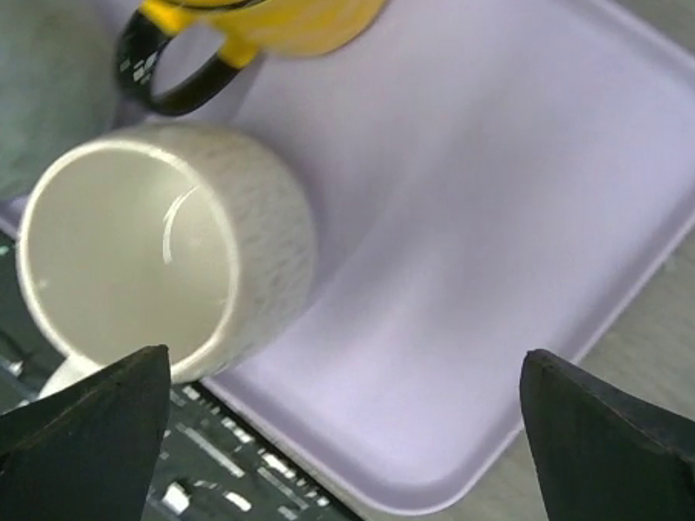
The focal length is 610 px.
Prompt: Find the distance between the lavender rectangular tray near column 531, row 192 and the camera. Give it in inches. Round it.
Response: 10

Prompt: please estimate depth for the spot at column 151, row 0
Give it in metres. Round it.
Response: 0.19

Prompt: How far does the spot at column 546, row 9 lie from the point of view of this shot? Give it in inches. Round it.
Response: 9

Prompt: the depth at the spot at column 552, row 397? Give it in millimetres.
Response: 125

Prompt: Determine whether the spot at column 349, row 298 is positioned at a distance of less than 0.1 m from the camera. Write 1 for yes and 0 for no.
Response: 0

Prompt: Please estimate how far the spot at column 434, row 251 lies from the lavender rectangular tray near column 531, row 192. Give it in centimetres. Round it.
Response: 5

